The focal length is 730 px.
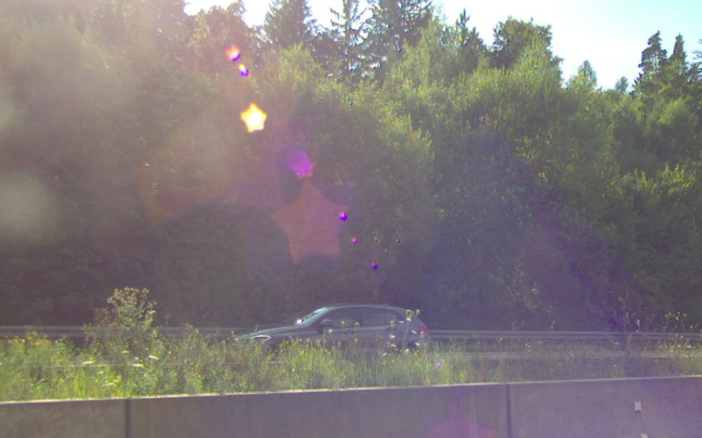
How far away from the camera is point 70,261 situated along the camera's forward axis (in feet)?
79.3

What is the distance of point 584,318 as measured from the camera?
3689 cm

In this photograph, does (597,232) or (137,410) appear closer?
(137,410)

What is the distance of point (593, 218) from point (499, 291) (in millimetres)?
6244

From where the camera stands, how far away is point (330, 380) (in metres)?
6.44

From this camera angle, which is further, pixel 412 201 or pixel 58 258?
pixel 412 201

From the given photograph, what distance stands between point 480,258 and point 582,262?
4922mm

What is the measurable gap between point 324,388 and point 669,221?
3986cm

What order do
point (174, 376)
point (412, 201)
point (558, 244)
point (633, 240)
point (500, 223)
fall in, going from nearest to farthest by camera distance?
1. point (174, 376)
2. point (412, 201)
3. point (500, 223)
4. point (558, 244)
5. point (633, 240)

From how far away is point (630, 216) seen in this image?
3837 centimetres

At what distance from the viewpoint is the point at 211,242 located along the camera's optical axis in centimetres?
2878

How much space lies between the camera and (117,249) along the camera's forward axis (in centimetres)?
2599

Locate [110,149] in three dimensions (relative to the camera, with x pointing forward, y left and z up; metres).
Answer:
(25.97, 8.05, 2.16)

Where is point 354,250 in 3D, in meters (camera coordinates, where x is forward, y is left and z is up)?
(32.87, -0.23, -1.39)

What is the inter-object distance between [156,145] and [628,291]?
2410 cm

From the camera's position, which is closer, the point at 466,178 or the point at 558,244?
the point at 466,178

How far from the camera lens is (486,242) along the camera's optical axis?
33.5 meters

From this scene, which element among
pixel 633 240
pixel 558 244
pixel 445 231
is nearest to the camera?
pixel 445 231

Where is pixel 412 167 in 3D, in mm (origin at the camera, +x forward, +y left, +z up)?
(31346, -2670, 2066)

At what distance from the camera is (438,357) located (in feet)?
27.0

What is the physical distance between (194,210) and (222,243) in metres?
1.63

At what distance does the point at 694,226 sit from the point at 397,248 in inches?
838

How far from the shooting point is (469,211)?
34080 mm
